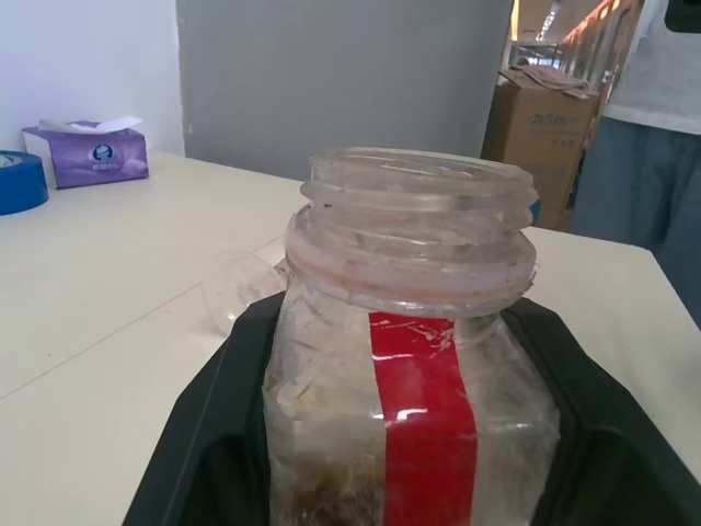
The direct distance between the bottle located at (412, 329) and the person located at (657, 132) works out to 1.021 meters.
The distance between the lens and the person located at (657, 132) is 0.852 meters.
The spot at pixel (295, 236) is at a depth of 0.069 meters.
